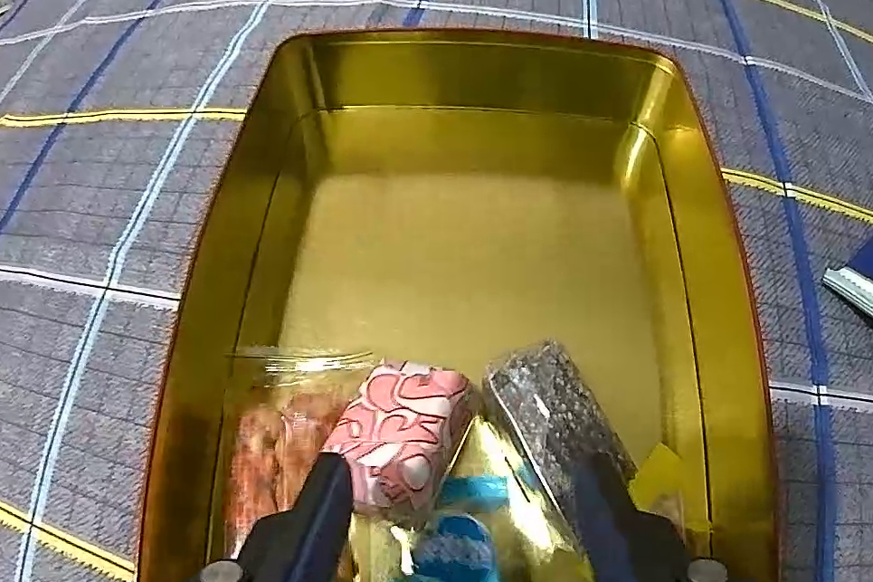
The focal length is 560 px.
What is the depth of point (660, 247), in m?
0.23
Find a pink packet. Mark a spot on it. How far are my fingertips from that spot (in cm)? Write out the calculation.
Where the fingertips would meet: at (464, 468), depth ~ 13.1 cm
Pink packet: at (400, 434), depth ~ 15.4 cm
Forward = object depth - fingertip depth = 15.4 - 13.1 = 2.3 cm
Right of the fingertips ~ -1.8 cm
Down from the fingertips ~ -0.4 cm
Total distance = sqrt(forward**2 + right**2 + down**2) = sqrt(2.3**2 + (-1.8)**2 + (-0.4)**2) = 2.9 cm
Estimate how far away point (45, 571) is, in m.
0.16
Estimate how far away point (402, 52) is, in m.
0.22
